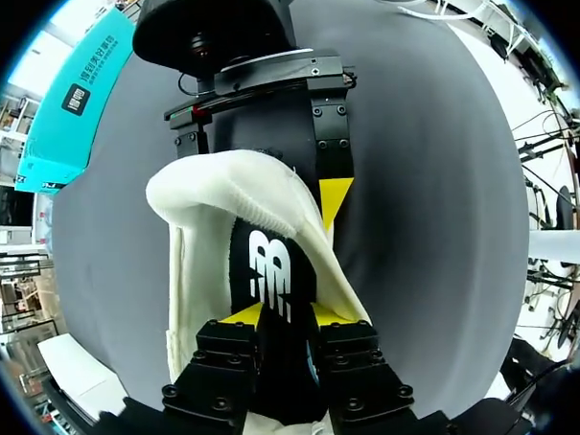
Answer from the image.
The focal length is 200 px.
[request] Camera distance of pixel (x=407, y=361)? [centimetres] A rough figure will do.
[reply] Around 14 centimeters.
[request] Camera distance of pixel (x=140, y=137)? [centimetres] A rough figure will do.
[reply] Around 19 centimeters.
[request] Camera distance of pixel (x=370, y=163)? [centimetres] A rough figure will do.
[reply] Around 16 centimeters.
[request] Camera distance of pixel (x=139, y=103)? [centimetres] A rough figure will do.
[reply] Around 20 centimeters.
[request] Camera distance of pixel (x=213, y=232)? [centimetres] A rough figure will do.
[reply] Around 10 centimeters.
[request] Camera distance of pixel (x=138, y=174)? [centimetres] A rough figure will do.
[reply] Around 19 centimeters.
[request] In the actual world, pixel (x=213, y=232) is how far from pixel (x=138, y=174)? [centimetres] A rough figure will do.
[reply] Around 17 centimeters.
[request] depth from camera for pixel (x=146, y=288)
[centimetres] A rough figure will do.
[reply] Around 18 centimeters.
